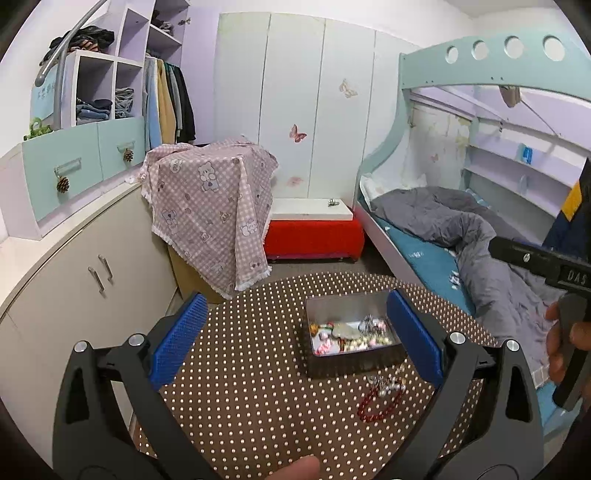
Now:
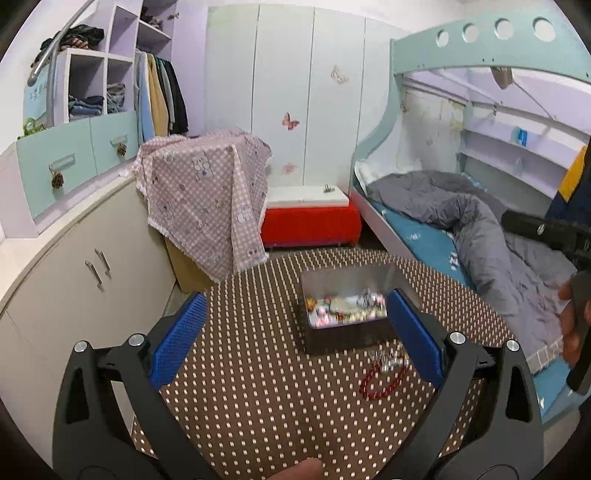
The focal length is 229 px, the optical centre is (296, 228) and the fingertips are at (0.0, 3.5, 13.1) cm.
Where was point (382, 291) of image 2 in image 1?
[383, 316]
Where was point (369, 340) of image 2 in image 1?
[368, 365]
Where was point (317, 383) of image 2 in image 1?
[318, 405]
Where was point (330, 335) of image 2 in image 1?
[332, 359]
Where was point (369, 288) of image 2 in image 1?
[371, 315]
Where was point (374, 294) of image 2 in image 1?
[376, 320]
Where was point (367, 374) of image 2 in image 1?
[365, 398]
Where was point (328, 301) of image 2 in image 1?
[330, 326]
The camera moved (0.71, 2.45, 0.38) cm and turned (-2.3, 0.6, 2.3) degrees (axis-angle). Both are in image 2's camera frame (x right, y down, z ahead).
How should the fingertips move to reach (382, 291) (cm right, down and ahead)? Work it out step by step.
In image 1: (383, 316)
Lens distortion: too large to triangulate
Estimated depth ≈ 33.6 cm
Right of the camera ≈ 13.6 cm
Down from the camera ≈ 9.9 cm
Offset = (right, down, depth) − fingertips = (13.6, 9.9, 33.6) − (0.0, 3.5, 13.1) = (13.6, 6.4, 20.5) cm
Between the fingers? no
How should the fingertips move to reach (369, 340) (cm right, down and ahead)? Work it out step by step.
In image 1: (368, 365)
Lens distortion: too large to triangulate
Estimated depth ≈ 25.0 cm
Right of the camera ≈ 9.0 cm
Down from the camera ≈ 14.0 cm
Offset = (right, down, depth) − fingertips = (9.0, 14.0, 25.0) − (0.0, 3.5, 13.1) = (9.0, 10.5, 11.9) cm
Between the fingers? no
